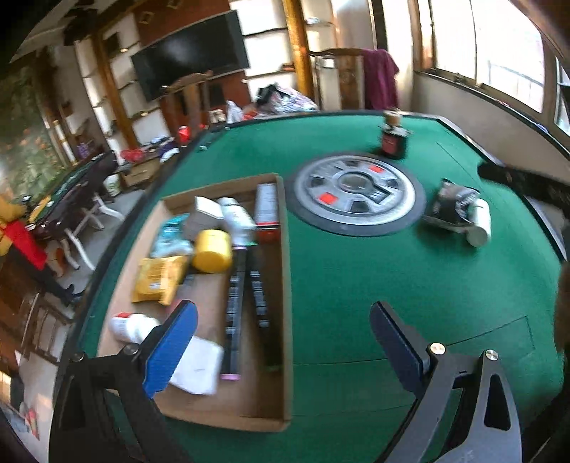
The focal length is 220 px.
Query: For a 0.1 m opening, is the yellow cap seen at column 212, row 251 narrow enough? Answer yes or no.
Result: Yes
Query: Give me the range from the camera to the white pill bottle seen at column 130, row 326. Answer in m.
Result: About 0.17 m
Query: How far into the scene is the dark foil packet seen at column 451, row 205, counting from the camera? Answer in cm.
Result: About 22 cm
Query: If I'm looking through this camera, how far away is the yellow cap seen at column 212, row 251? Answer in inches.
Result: About 9 in
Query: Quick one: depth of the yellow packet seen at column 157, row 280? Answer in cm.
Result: About 21 cm
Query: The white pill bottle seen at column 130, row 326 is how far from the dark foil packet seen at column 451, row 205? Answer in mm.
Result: About 394 mm
